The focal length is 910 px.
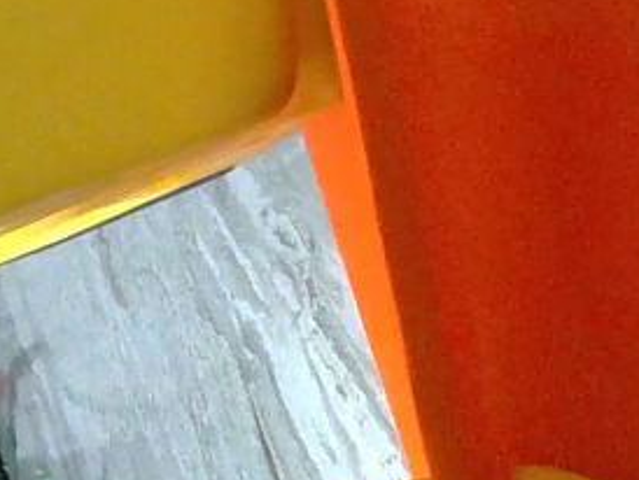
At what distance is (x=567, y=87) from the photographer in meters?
0.078

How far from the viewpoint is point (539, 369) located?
85 millimetres

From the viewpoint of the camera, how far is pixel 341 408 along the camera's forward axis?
14.3 centimetres

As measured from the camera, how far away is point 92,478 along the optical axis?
0.295 m

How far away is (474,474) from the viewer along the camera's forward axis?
3.29 inches

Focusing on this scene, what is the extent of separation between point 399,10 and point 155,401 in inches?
6.58

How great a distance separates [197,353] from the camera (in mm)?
199

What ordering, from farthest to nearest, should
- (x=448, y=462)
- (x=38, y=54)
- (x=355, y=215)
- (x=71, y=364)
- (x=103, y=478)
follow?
(x=71, y=364) → (x=103, y=478) → (x=355, y=215) → (x=448, y=462) → (x=38, y=54)

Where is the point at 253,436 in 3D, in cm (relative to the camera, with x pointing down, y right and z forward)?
(3.6, -1.2, 17.7)

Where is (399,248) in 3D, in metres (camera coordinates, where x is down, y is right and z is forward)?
(0.001, 0.007, 0.079)

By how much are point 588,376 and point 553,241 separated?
13 millimetres

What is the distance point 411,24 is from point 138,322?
0.167 metres

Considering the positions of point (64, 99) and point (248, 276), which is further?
point (248, 276)

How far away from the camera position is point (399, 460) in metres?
0.130

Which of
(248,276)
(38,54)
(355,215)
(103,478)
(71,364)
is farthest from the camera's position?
(71,364)

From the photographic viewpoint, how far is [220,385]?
189 mm

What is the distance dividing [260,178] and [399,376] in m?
0.051

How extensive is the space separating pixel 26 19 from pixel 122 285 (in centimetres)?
18.7

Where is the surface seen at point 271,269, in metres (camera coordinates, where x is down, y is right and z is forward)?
(0.005, -0.008, 0.160)

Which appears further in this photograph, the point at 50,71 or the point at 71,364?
the point at 71,364

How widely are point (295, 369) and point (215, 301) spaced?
35 millimetres

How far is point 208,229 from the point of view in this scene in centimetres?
18.4

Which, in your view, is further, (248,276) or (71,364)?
(71,364)
